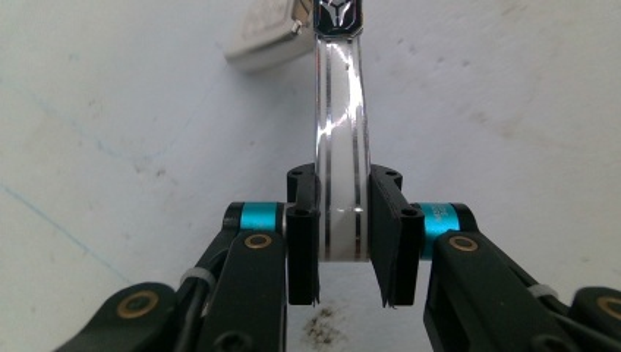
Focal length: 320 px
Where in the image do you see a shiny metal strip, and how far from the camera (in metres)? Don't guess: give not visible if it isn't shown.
(340, 160), 0.087 m
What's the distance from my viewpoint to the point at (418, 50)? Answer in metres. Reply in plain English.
0.183 m, roughly.
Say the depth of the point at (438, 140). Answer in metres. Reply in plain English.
0.175 m.
